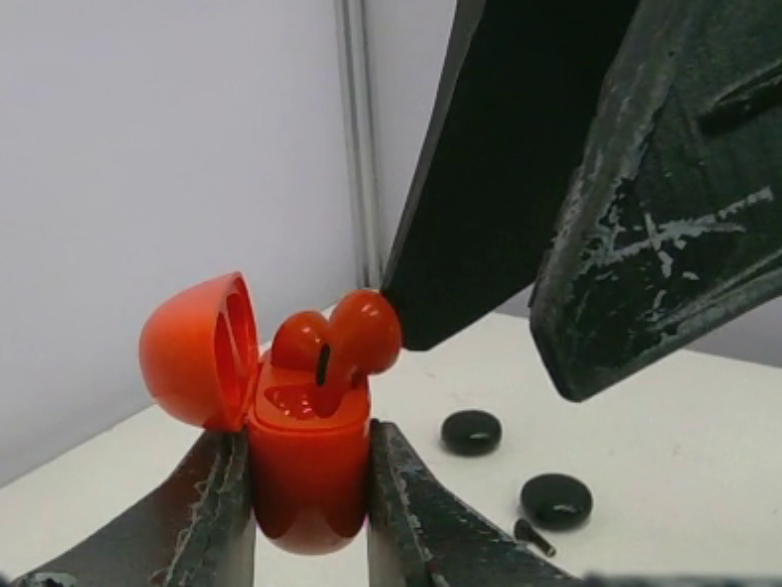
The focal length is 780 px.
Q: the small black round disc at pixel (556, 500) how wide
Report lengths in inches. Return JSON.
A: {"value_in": 1.9}
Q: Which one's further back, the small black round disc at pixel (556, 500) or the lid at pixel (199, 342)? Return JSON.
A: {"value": "small black round disc"}
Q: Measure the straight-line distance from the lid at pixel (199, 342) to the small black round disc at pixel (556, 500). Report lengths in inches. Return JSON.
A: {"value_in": 18.3}
